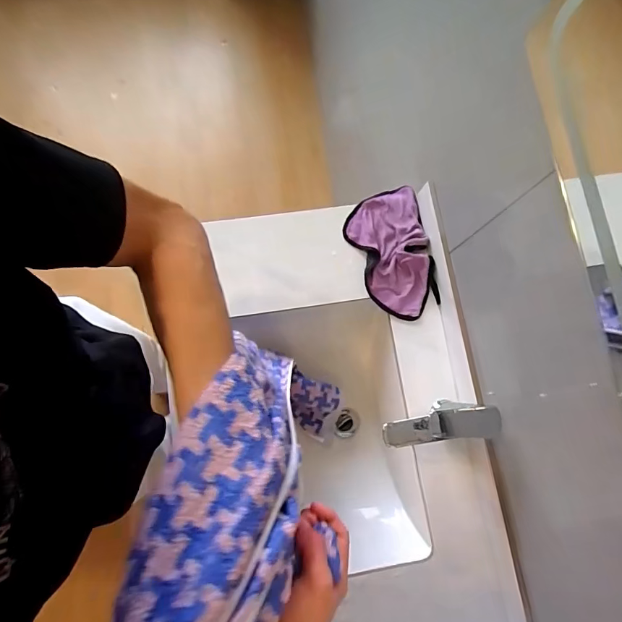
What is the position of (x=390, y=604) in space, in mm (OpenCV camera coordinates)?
(128, 469, 647)

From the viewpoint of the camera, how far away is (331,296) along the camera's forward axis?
0.73 metres

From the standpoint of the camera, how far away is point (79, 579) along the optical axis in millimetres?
1270

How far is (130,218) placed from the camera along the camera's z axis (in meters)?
0.33

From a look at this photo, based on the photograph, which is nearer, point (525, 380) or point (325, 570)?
point (325, 570)

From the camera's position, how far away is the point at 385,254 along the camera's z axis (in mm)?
719

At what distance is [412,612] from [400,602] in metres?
0.02

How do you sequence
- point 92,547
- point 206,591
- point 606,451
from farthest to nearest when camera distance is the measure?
point 92,547, point 606,451, point 206,591

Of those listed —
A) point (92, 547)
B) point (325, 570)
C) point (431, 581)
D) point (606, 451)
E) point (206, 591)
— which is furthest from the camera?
point (92, 547)

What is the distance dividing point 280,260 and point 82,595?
127.6cm

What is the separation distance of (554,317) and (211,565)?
636 millimetres

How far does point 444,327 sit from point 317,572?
47.1 centimetres

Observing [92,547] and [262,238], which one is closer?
[262,238]

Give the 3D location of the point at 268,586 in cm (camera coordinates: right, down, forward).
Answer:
(-3.0, 19.2, 28.2)

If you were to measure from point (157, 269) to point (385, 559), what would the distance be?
593 mm

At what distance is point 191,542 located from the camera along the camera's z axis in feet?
0.94

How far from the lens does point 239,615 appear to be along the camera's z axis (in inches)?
10.51

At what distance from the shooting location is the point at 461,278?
690mm

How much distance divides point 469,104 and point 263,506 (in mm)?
1819

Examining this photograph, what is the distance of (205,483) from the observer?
0.995ft

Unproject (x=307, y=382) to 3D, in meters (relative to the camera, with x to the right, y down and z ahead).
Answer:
(-0.007, 0.132, 0.750)

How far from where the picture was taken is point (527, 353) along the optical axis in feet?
2.23

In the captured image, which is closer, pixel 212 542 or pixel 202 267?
pixel 212 542
